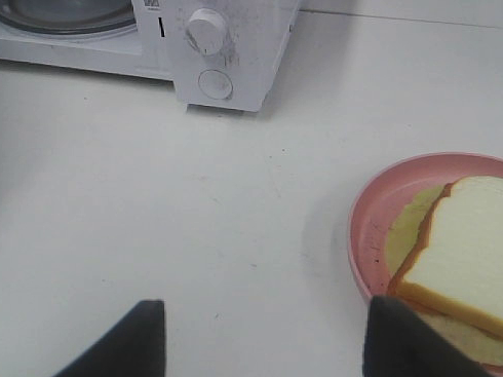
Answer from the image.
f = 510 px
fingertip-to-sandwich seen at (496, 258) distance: 29.8 cm
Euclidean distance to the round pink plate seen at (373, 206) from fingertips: 34.5 cm
